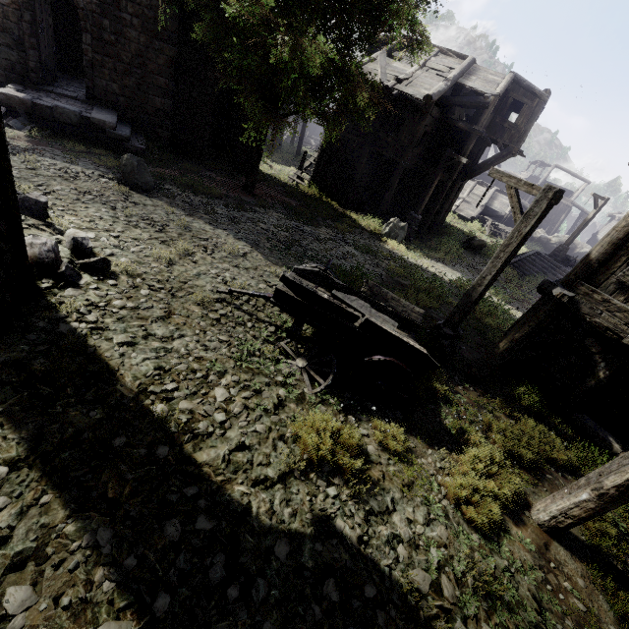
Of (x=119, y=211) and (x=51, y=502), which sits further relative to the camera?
(x=119, y=211)

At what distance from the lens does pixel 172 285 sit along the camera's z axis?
20.2 ft

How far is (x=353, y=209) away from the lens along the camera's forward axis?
20516 mm

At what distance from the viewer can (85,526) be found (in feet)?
8.66

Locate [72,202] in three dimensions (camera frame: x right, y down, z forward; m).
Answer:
(-5.83, -2.68, 7.57)

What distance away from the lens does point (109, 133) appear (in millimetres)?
12703

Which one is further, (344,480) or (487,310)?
(487,310)

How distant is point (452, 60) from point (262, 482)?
2414 cm

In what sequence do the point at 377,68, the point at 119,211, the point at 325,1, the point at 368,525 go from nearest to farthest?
the point at 368,525
the point at 119,211
the point at 325,1
the point at 377,68

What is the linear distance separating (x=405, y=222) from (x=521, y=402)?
13299 millimetres

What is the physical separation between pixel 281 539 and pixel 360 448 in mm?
1766

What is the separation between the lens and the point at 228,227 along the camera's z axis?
10078 millimetres

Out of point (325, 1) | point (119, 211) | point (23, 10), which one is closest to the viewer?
point (119, 211)

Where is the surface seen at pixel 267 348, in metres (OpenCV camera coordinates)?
(-0.82, 0.59, 5.51)

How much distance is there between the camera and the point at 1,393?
3.26 meters

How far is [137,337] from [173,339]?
19.6 inches

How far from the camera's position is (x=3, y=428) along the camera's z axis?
3.00 metres

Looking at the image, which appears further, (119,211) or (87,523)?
(119,211)

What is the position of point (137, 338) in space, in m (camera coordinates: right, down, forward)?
(-2.62, 0.35, 4.64)

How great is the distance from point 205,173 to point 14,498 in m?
15.3

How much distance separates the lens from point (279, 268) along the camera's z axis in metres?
8.88

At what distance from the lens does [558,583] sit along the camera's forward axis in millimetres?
4055

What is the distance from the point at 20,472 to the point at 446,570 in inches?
175
